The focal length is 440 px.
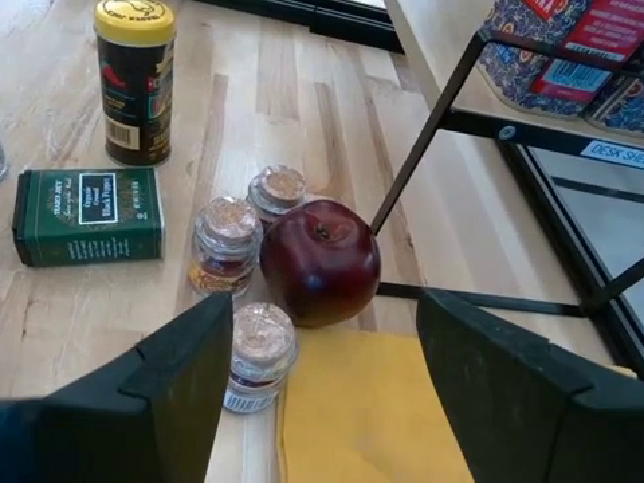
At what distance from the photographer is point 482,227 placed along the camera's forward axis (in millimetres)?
395

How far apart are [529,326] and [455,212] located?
4.49 inches

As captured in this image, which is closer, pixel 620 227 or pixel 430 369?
pixel 430 369

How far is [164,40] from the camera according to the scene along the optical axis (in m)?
0.261

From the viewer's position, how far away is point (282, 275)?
23.5 cm

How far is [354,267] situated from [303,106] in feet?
0.853

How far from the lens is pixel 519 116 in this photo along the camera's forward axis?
217mm

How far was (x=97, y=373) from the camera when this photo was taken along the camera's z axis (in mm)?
63

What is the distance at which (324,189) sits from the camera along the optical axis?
1.203ft

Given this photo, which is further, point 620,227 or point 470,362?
point 620,227

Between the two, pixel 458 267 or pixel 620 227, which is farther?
pixel 620 227

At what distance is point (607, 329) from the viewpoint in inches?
13.57

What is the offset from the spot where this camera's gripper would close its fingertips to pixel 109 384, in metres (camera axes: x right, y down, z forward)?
(-0.031, 0.003, -0.050)

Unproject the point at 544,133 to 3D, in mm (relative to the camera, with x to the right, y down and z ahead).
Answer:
(107, -53, 220)

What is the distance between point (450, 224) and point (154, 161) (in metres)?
0.250

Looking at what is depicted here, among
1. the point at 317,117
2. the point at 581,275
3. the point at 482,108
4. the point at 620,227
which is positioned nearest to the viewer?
the point at 482,108

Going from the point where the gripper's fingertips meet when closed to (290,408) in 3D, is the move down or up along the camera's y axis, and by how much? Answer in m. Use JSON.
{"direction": "down", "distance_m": 0.072}

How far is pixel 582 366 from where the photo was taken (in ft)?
0.229

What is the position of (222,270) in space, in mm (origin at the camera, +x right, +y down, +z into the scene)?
(-58, 17, 246)

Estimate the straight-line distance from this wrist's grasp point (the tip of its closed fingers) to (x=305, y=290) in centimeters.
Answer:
12.0

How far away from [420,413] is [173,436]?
216 mm

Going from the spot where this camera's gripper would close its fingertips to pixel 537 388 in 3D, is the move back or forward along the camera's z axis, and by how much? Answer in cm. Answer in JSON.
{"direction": "back", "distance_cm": 4.4}

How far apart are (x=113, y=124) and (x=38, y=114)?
86mm

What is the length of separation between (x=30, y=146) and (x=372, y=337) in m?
0.281

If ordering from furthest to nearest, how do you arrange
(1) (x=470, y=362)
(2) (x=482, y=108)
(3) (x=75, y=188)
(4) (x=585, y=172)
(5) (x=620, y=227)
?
(4) (x=585, y=172), (5) (x=620, y=227), (3) (x=75, y=188), (2) (x=482, y=108), (1) (x=470, y=362)

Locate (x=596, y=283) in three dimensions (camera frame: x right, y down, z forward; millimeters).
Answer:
(213, 33, 357)

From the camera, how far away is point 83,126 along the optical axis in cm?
33.1
